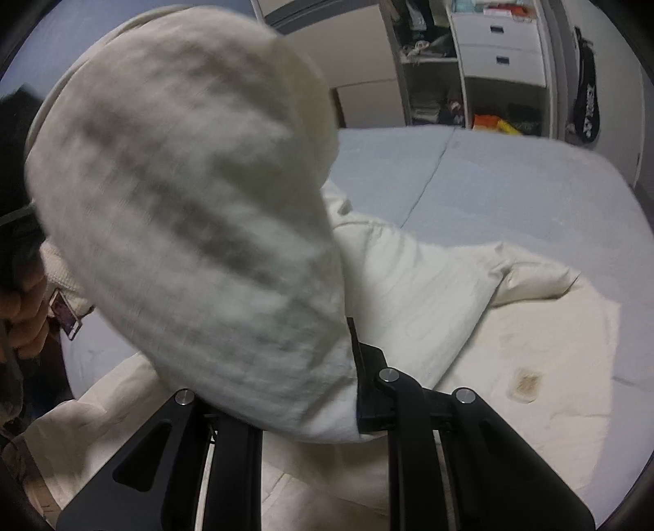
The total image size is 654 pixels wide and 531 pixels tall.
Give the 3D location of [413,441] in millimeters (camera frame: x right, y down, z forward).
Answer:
(22, 46, 50)

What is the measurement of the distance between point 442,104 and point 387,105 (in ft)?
1.48

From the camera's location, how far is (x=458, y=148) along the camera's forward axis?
1.956ft

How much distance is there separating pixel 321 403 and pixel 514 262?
21.7 centimetres

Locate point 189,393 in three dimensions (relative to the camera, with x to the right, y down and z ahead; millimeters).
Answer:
(-44, 41, 65)

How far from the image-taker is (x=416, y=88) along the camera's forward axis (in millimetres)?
1343

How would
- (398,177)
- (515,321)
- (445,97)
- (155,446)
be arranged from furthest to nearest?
1. (445,97)
2. (398,177)
3. (515,321)
4. (155,446)

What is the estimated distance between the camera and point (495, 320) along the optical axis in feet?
0.63

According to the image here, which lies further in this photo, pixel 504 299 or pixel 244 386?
pixel 504 299

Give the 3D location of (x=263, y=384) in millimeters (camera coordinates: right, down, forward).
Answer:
(-17, 32, 61)

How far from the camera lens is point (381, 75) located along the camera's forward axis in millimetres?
1134

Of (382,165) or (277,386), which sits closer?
(277,386)

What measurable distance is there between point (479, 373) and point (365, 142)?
81.9cm

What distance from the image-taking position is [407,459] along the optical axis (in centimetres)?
4.5

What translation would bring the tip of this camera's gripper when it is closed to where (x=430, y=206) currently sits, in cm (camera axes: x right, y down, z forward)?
(18.8, -14.4, 29.3)

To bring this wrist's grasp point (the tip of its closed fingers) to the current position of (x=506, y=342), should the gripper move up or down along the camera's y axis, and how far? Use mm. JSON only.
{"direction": "down", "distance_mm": 31}

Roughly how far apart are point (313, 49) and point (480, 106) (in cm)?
118.6

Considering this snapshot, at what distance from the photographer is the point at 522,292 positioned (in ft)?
0.61

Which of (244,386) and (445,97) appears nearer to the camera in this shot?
(244,386)

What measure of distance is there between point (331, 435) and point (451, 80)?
74.35 inches

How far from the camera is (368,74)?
116.8cm

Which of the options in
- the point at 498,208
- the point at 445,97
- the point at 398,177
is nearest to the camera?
the point at 498,208

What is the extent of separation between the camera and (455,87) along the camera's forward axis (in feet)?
3.98

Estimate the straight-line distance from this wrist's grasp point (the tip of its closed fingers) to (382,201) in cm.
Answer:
39.7

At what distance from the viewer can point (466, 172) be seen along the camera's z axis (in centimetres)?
48.7

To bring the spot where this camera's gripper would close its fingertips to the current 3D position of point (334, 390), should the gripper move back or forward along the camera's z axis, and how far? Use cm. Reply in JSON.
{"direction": "back", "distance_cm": 5.7}

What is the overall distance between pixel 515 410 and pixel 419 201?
39.8cm
